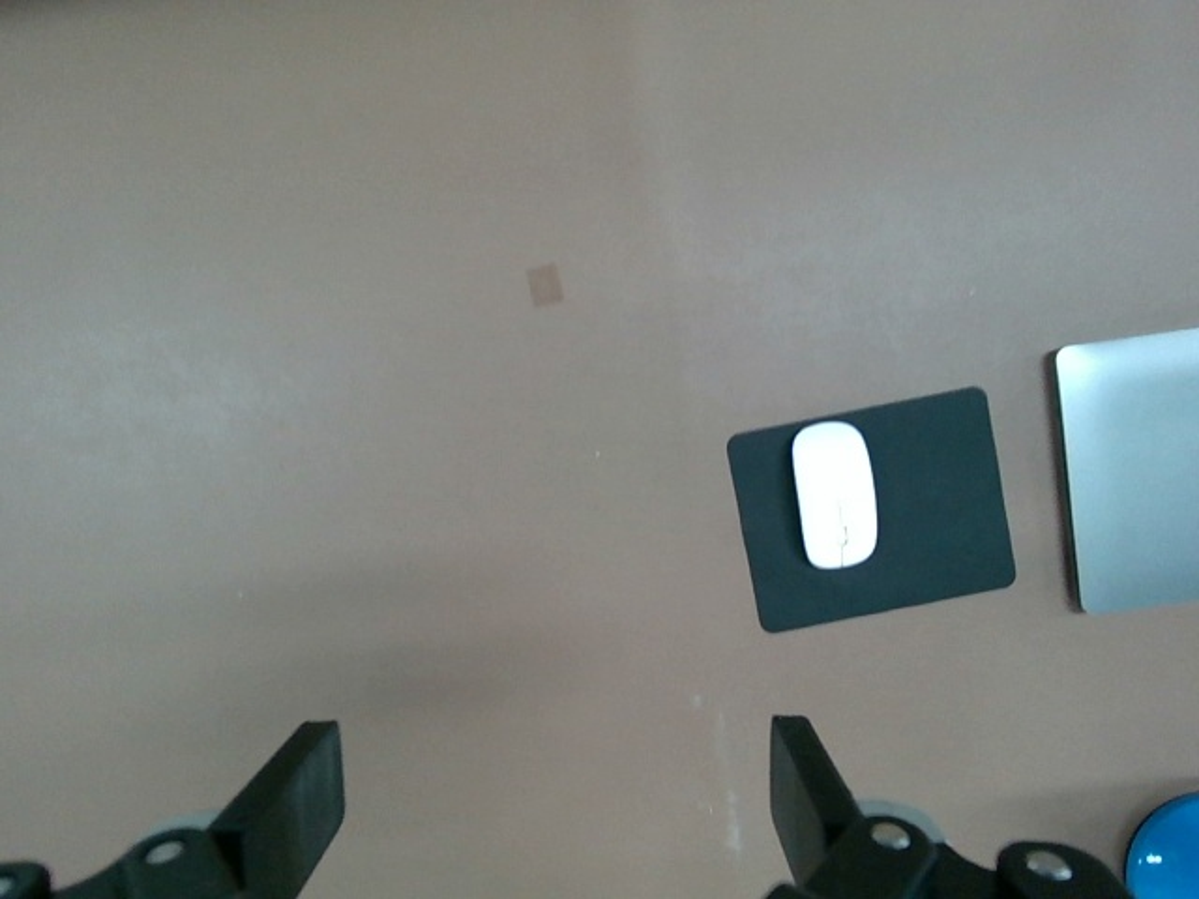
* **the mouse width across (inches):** 2.4
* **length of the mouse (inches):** 4.5
